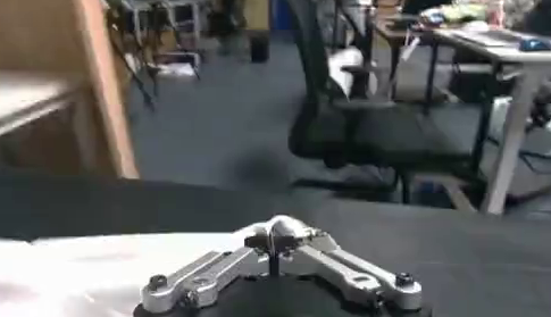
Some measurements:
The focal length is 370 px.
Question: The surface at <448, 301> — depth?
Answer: About 30 cm.

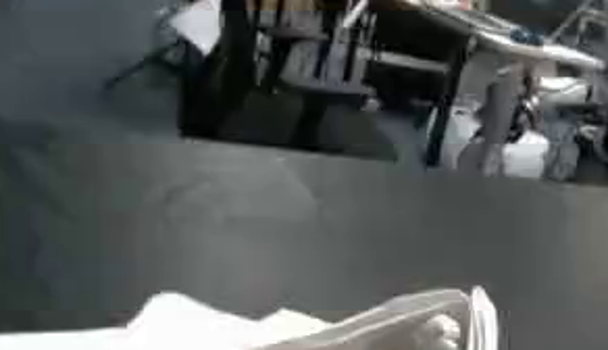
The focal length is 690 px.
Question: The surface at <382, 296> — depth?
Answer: About 40 cm.

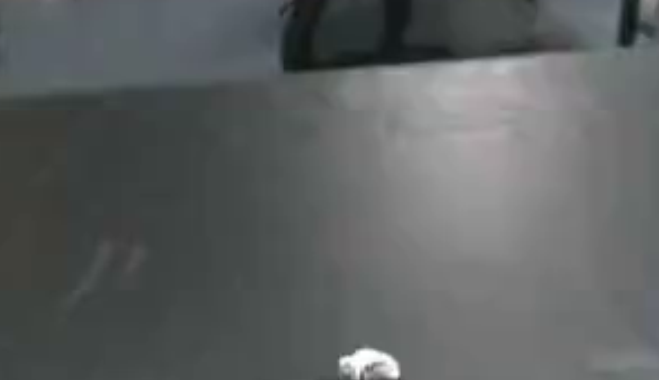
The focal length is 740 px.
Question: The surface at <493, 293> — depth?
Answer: About 28 cm.

